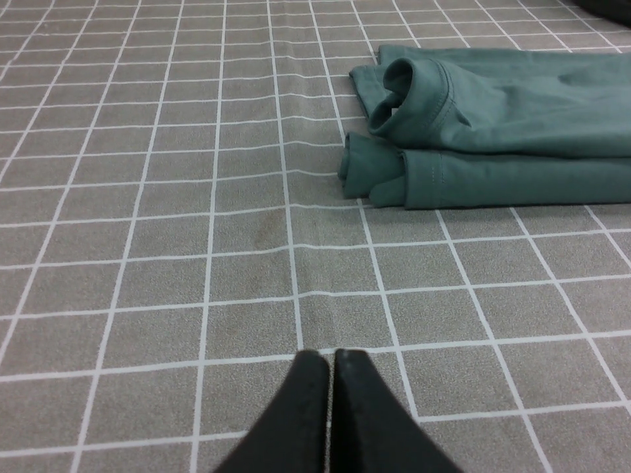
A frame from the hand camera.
The surface at (300, 51): more than 400 mm from the lens or not?
[a] No
[b] Yes
=> b
i need the depth for the surface at (606, 367)
[a] 1062 mm
[b] 280 mm
[c] 545 mm
=> b
Ranking the surface at (524, 247) and the surface at (477, 408) by distance from the camera, which comes out farther?
[a] the surface at (524, 247)
[b] the surface at (477, 408)
=> a
I'd like to know the distance between the surface at (283, 222) and the surface at (300, 51).
[a] 420 mm
[b] 681 mm
[c] 1104 mm
[d] 259 mm
=> d
Camera-to-surface at (204, 359) range?
[a] 156 mm
[b] 283 mm
[c] 922 mm
[d] 510 mm
=> b
Give the depth of the surface at (283, 222) relative to the camera.
[a] 361 mm
[b] 1013 mm
[c] 1698 mm
[d] 605 mm
=> a
what depth is the surface at (330, 150) at
[a] 428 mm
[b] 619 mm
[c] 296 mm
[d] 204 mm
=> a
